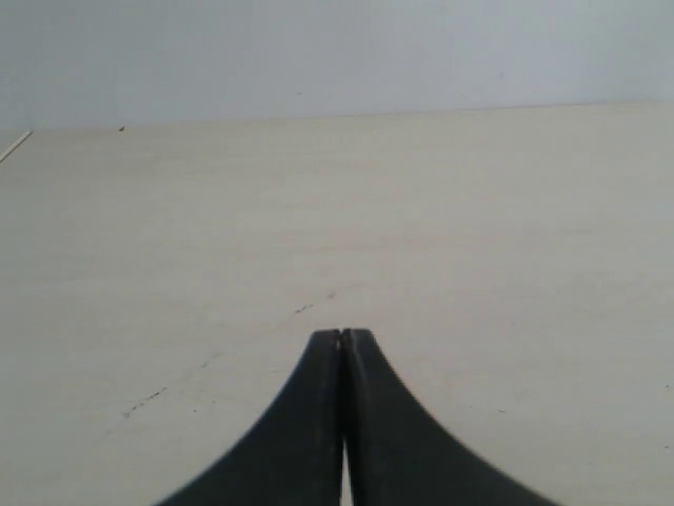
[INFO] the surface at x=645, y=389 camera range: 31.7 centimetres
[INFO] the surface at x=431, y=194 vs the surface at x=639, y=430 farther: the surface at x=431, y=194
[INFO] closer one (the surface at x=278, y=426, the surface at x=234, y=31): the surface at x=278, y=426
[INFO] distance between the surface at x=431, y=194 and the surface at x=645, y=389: 25.2 centimetres
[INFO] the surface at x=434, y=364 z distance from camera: 33.9 centimetres
